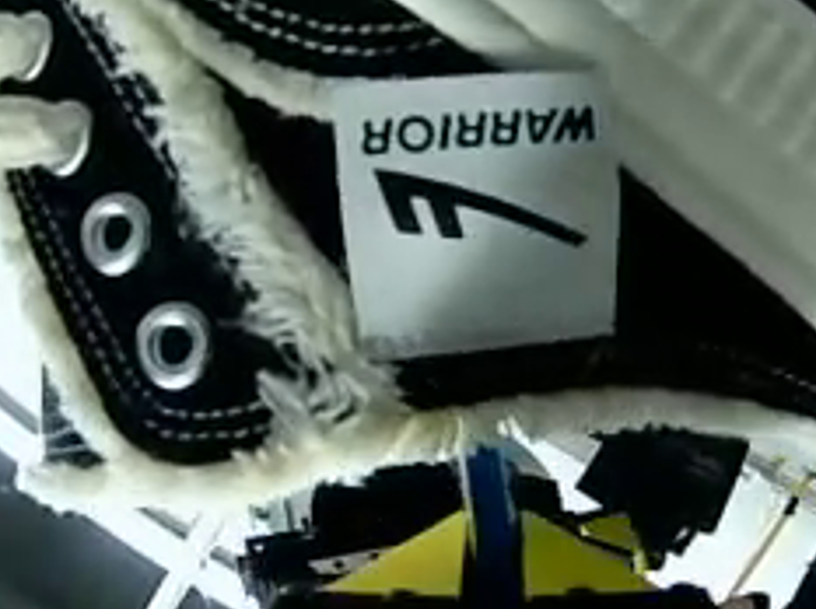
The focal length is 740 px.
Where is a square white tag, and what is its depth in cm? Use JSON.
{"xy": [478, 180], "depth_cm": 9.3}
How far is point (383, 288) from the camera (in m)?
0.094
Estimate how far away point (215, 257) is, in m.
0.095
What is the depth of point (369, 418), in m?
0.091
